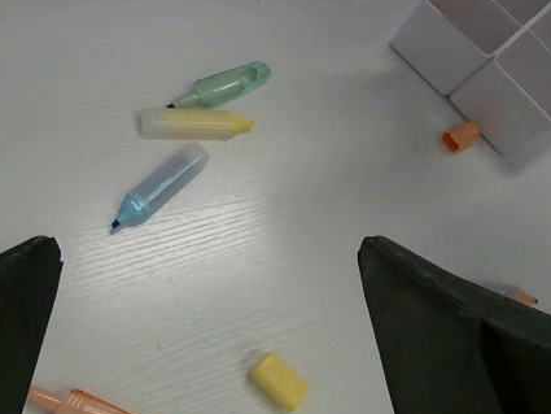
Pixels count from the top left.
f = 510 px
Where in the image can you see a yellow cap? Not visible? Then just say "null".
(278, 380)
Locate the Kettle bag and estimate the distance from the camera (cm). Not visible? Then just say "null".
null
